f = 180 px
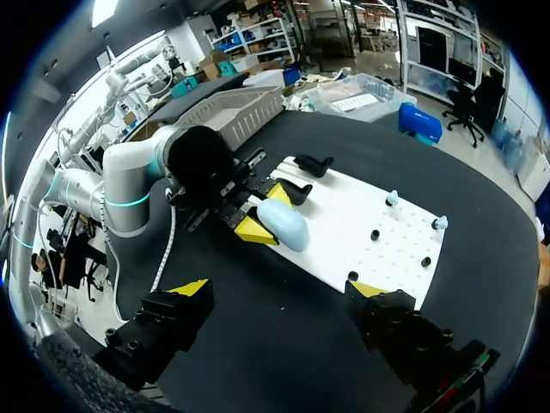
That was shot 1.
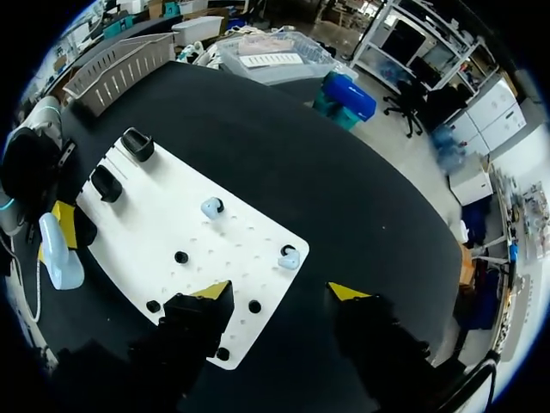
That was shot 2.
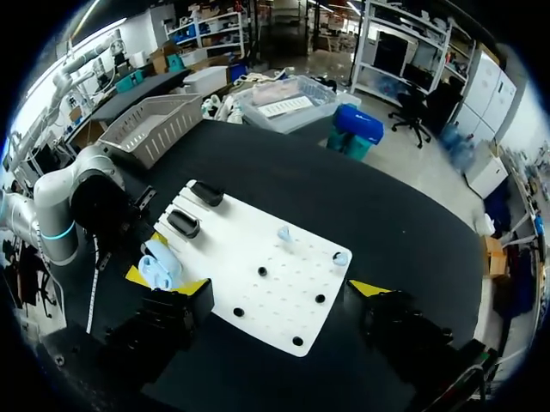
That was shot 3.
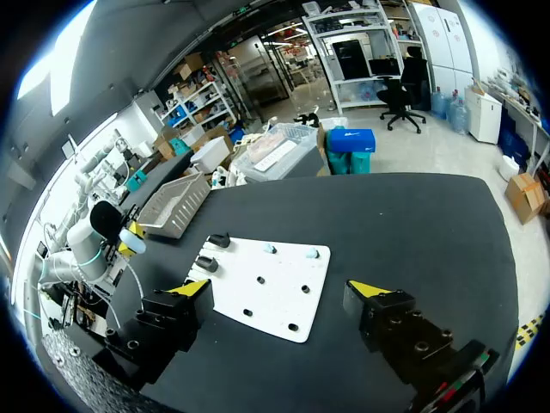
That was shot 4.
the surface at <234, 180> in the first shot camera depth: 20.9 centimetres.
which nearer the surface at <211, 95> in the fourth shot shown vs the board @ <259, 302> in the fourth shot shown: The board @ <259, 302> in the fourth shot shown.
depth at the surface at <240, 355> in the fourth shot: 22.0 centimetres.
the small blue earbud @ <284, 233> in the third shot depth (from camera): 21.4 centimetres.
